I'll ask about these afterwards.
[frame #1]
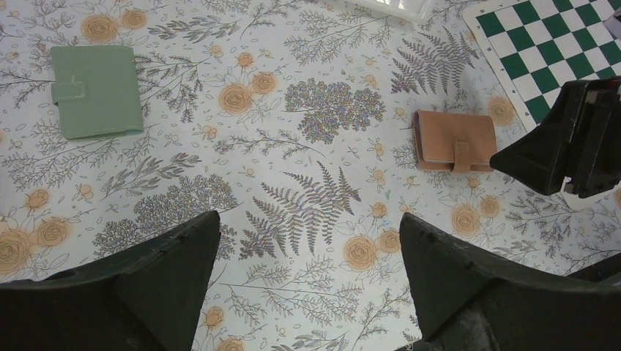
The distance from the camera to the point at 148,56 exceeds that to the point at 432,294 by 268 mm.
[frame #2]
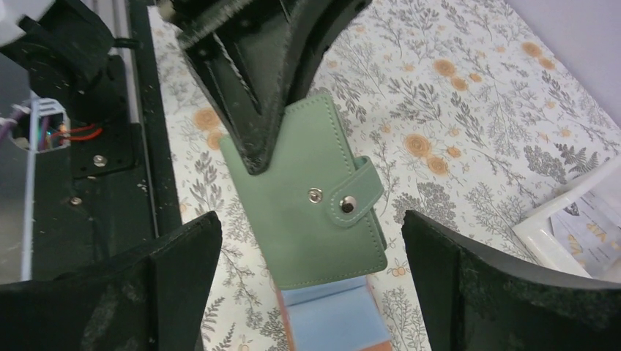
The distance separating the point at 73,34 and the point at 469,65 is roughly 569 mm.
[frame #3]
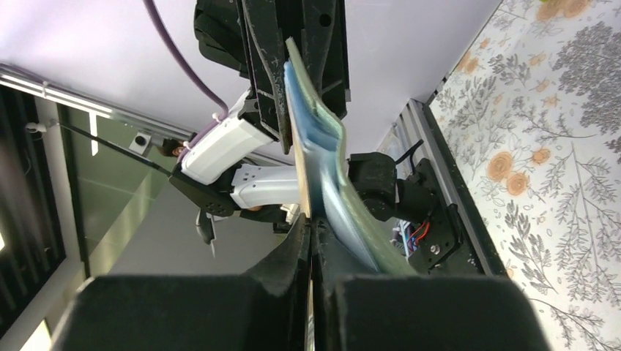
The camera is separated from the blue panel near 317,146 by 125 mm.
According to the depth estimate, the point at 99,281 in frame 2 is 70 mm from the camera.
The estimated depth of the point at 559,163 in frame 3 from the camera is 324 mm.
